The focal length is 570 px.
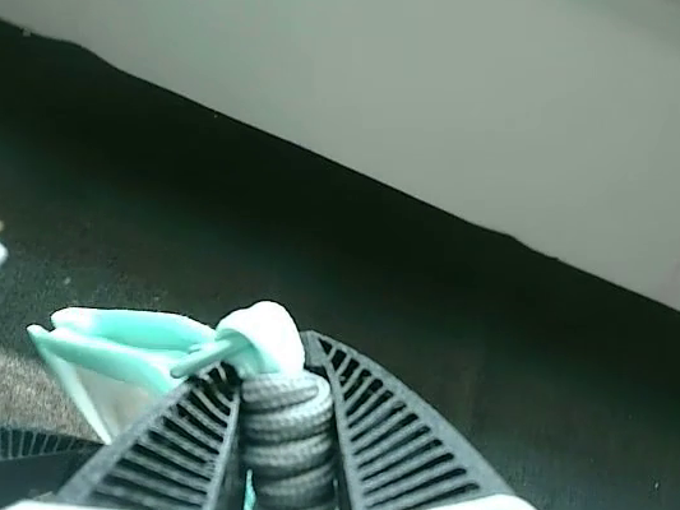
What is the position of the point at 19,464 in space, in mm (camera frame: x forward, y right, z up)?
(178, -100, -65)

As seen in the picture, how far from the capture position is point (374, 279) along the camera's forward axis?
459 mm

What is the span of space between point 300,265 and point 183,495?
36.9 centimetres

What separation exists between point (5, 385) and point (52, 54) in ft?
0.951

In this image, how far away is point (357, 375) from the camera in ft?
0.366

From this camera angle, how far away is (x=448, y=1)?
1.147ft

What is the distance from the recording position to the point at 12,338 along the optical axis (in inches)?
14.78

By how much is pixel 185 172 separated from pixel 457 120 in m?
0.222

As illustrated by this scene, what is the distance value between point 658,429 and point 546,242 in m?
0.167

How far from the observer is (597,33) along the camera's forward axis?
0.338 metres

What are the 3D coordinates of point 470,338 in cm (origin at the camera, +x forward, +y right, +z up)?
(44.9, 10.2, -6.5)

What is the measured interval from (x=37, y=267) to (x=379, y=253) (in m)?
0.255

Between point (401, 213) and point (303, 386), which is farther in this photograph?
point (401, 213)

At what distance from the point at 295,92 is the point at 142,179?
0.464 feet

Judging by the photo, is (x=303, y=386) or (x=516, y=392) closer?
(x=303, y=386)

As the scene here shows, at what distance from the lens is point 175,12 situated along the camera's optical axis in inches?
16.31

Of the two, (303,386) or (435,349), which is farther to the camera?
(435,349)

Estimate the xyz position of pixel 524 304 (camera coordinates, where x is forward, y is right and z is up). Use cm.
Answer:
(47.7, 15.3, -4.1)

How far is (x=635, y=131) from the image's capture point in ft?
1.256

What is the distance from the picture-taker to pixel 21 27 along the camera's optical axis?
48.2 cm

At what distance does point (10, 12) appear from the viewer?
0.471 meters
